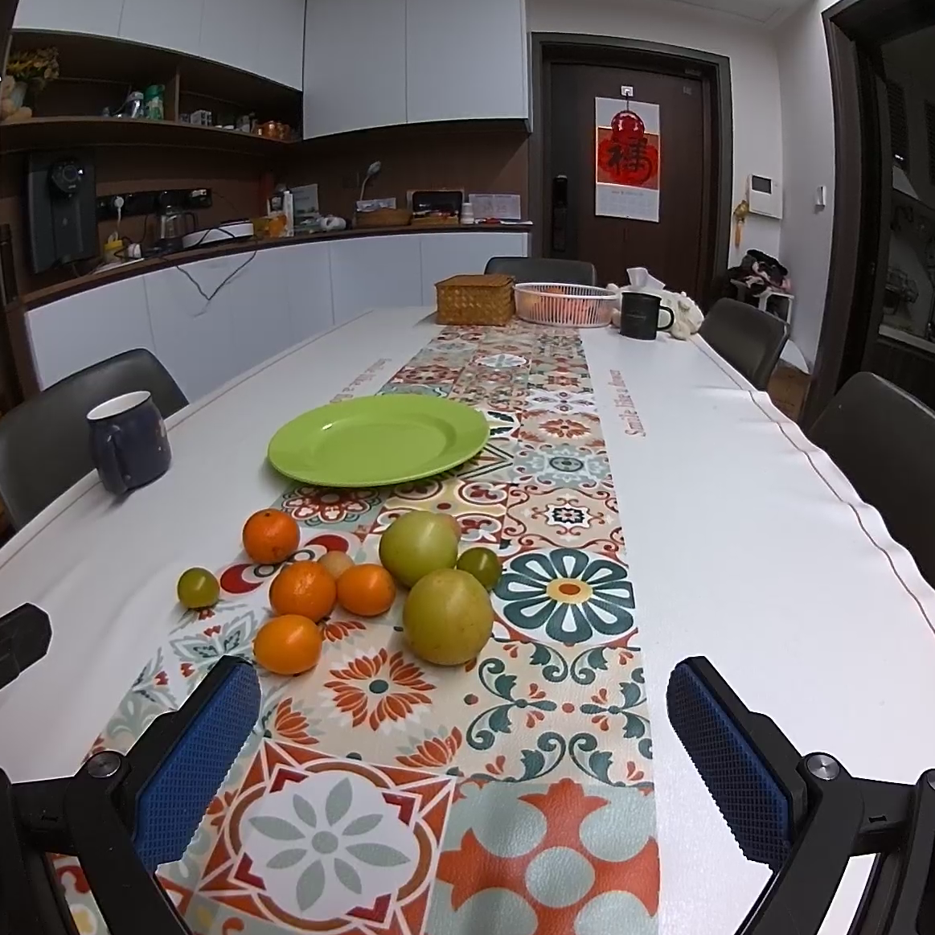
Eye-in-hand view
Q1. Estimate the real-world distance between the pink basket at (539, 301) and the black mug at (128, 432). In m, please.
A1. 0.893 m

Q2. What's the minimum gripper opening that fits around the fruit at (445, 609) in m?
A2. 0.046 m

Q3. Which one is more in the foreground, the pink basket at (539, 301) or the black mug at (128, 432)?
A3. the black mug

